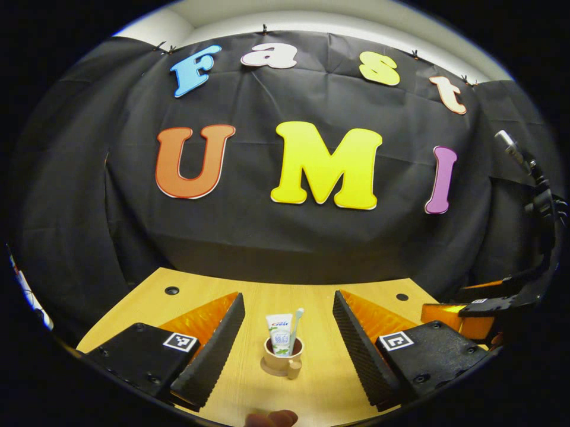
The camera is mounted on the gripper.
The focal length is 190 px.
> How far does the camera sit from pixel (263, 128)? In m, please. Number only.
0.538
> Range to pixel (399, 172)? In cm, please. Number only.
52.6
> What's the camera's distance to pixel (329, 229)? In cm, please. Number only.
56.8
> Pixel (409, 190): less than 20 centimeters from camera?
nope
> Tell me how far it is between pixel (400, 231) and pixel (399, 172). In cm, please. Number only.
23.5
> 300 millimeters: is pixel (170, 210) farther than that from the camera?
yep
